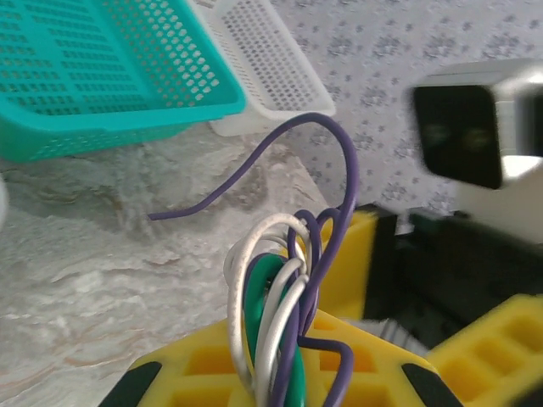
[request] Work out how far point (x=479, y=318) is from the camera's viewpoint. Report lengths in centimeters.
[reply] roughly 13.4 cm
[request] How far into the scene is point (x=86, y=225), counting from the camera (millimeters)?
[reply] roughly 300 mm
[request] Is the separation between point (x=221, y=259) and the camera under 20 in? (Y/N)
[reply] Y
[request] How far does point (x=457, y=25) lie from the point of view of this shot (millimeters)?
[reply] roughly 524 mm
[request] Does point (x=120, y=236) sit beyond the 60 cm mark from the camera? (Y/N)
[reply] N
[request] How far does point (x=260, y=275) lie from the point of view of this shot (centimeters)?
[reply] roughly 6.9 cm
